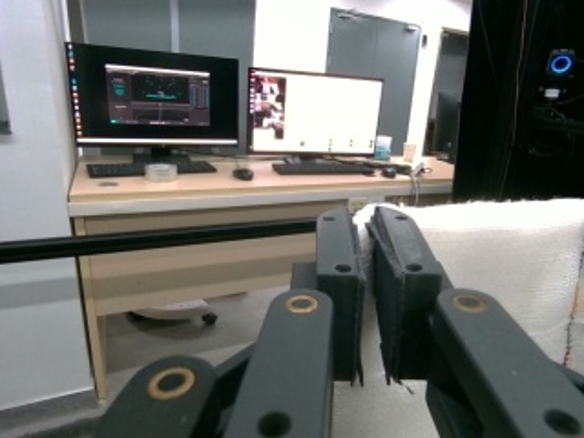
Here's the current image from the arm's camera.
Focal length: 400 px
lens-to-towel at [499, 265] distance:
0.12 m
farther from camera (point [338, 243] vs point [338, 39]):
point [338, 39]
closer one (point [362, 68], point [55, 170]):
point [55, 170]
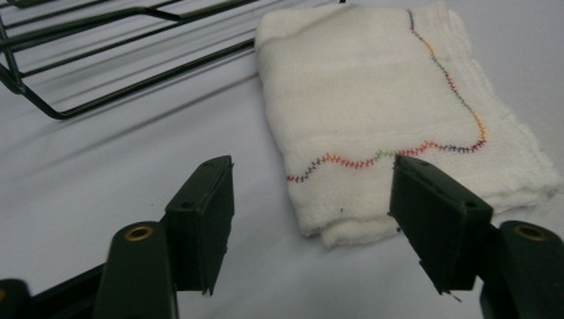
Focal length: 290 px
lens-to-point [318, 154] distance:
0.14 m
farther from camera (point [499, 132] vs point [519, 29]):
point [519, 29]
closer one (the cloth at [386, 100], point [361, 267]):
point [361, 267]
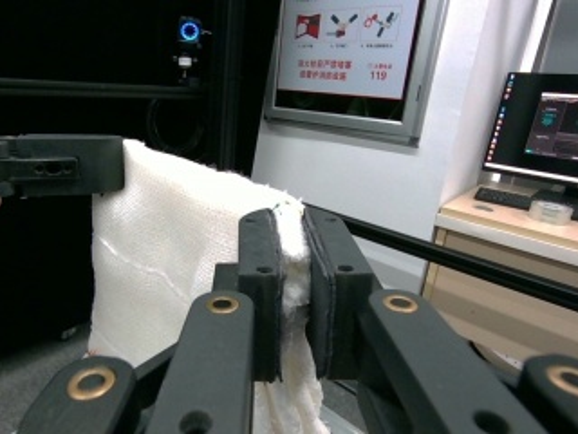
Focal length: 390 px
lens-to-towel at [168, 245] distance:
0.15 m
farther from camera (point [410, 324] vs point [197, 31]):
point [197, 31]
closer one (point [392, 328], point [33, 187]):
point [392, 328]
